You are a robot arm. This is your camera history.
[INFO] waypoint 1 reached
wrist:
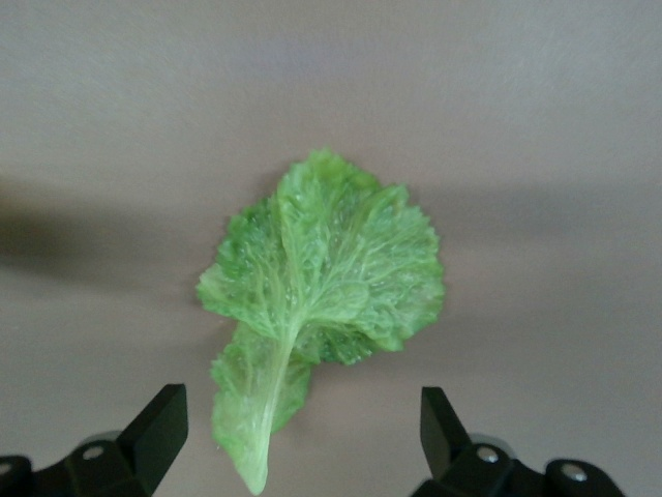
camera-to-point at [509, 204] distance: 21.3 centimeters
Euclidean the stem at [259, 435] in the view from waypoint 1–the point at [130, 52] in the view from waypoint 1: 19.2 centimeters
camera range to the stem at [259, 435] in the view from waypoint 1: 19.7 centimeters
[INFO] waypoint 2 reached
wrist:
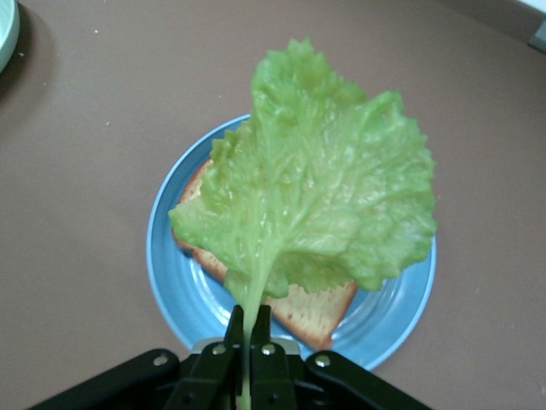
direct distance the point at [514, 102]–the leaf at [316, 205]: 26.1 centimeters
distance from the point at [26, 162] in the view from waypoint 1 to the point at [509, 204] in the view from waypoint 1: 24.6 centimeters
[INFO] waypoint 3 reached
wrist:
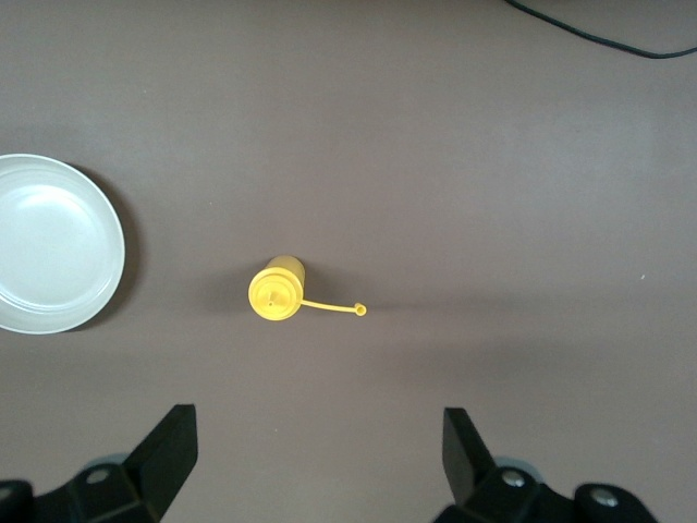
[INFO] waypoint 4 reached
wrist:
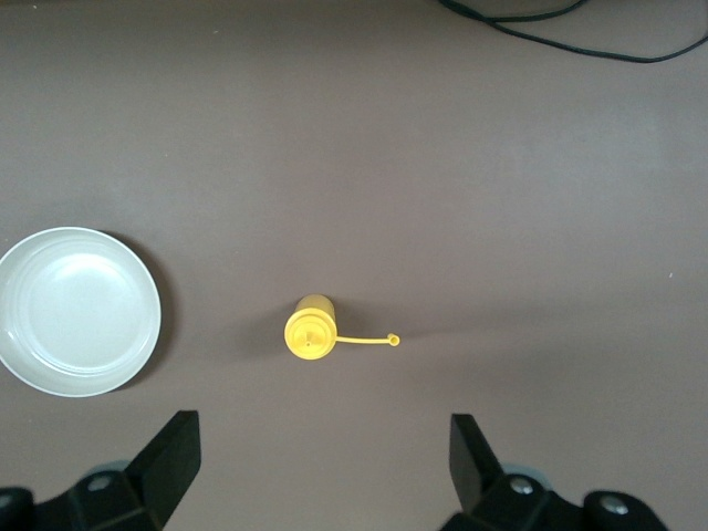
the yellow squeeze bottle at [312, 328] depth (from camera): 37.9 centimeters
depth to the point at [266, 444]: 53.5 centimeters
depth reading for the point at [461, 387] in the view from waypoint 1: 24.3 centimeters
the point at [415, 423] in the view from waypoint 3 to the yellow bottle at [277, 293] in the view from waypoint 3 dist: 29.6 centimeters
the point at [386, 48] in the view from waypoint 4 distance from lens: 51.1 centimeters
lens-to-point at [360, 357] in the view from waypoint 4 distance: 53.3 centimeters
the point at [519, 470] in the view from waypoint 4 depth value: 55.3 centimeters
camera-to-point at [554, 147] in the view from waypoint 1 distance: 20.6 centimeters
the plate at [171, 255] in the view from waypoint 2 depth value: 23.9 centimeters
